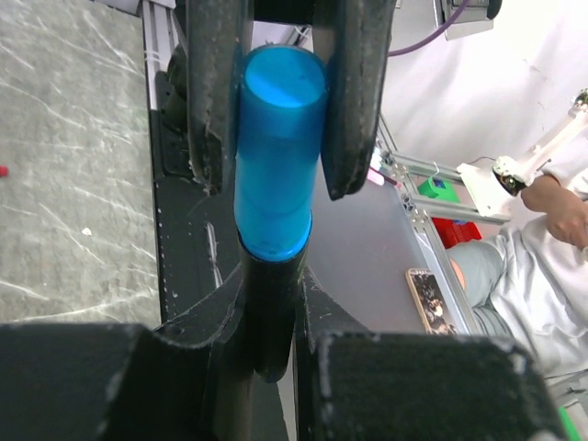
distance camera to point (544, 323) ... 34.7 inches
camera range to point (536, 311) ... 35.0 inches
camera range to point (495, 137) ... 59.1 inches
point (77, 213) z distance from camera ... 15.6 inches
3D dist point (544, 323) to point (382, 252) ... 21.9 inches
